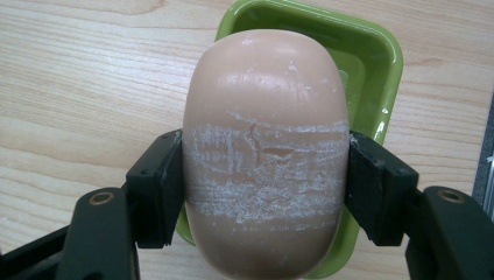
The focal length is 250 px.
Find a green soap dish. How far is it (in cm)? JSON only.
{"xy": [362, 47], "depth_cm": 12.6}
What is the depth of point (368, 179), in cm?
7.7
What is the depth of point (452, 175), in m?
0.153
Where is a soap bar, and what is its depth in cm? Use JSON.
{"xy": [265, 142], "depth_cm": 7.2}
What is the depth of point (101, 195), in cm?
6.7
